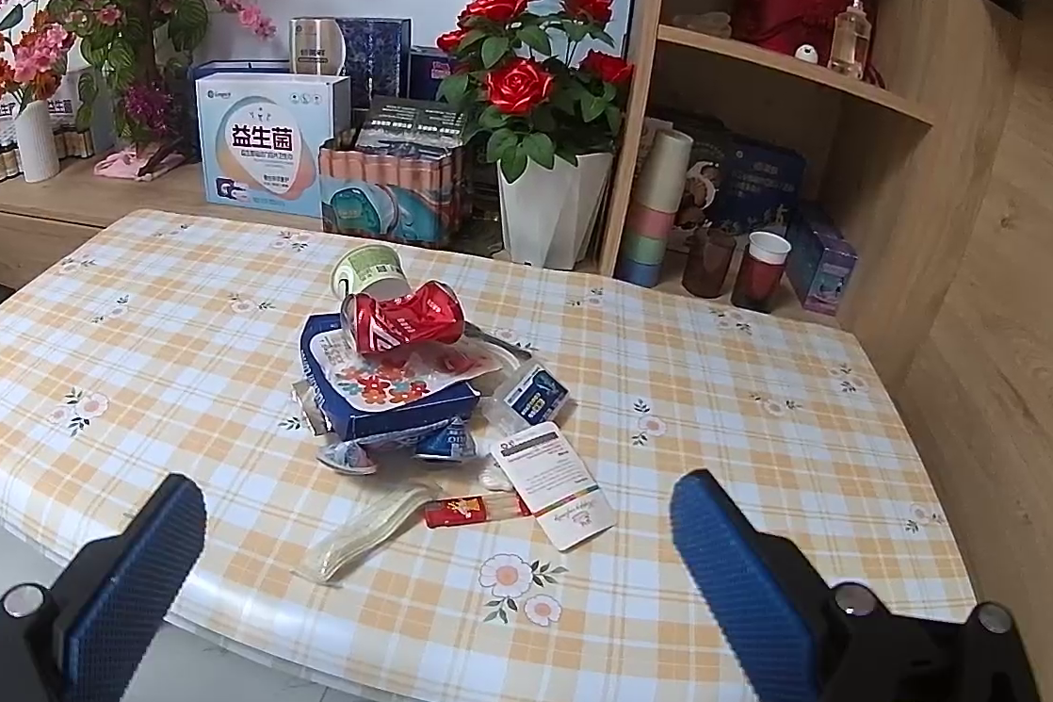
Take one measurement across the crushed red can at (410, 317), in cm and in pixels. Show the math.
Physical size ≈ 9.8 cm
Edges: (351, 328), (462, 308)
Apparent size = √((462 - 351)² + (328 - 308)²) = 113 px
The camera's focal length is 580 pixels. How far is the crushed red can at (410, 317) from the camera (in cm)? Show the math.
Depth = focal length × physical size / apparent size = 580 × 9.8 / 113 = 50.3 cm
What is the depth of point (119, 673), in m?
0.069
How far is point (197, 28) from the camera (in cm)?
109.2
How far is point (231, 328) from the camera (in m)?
0.632
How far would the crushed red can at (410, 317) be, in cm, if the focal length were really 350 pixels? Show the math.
Depth = focal length × physical size / apparent size = 350 × 9.8 / 113 = 30.4 cm
